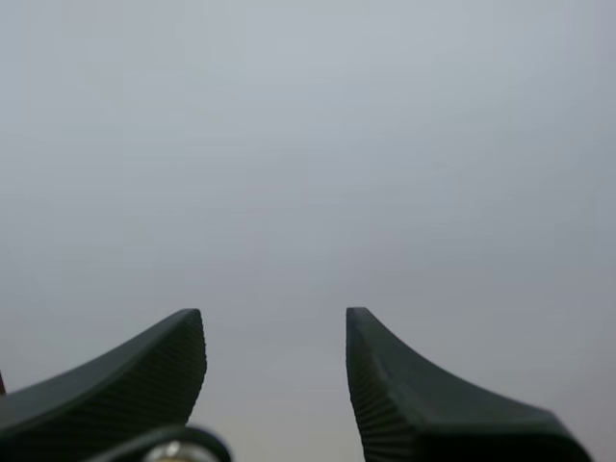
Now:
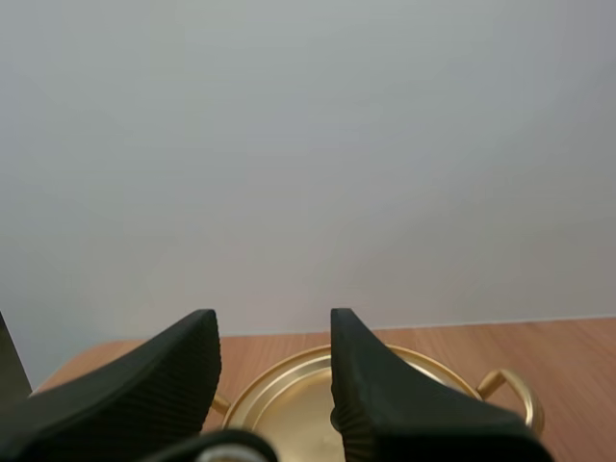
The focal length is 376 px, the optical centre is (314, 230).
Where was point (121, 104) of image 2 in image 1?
[167, 302]
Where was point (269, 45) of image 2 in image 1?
[323, 254]
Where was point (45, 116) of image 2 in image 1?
[92, 310]
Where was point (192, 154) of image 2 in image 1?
[238, 352]
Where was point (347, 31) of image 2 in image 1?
[408, 243]
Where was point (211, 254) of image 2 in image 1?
[254, 449]
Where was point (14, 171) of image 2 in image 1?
[58, 358]
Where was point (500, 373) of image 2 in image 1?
out of view
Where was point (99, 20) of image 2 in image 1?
[150, 226]
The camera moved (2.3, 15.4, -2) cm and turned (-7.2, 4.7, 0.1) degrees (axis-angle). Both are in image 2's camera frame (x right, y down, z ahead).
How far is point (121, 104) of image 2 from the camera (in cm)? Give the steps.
Same point in image 1: (167, 302)
Lens distortion: small
Corrected for the turn = (167, 302) rotated by (7.2, -4.7, -0.1) degrees = (133, 256)
Parallax in y = 256 - 104 = 152 px
Pixels from centre = 256 - 230 = 26 px
Depth = (focal length * move down - pixels from centre * move ahead) / parallax = (376 * 15.4 - 26 * (-2)) / 152 = (5790.4 - (-52)) / 152 = 5842.4 / 152 = 38.4 cm
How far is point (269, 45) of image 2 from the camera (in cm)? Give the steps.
Same point in image 1: (323, 254)
Lens distortion: small
Corrected for the turn = (323, 254) rotated by (7.2, -4.7, -0.1) degrees = (292, 207)
Parallax in y = 207 - 45 = 162 px
Pixels from centre = 207 - 230 = -23 px
Depth = (focal length * move down - pixels from centre * move ahead) / parallax = (376 * 15.4 - (-23) * (-2)) / 162 = (5790.4 - 46) / 162 = 5744.4 / 162 = 35.5 cm
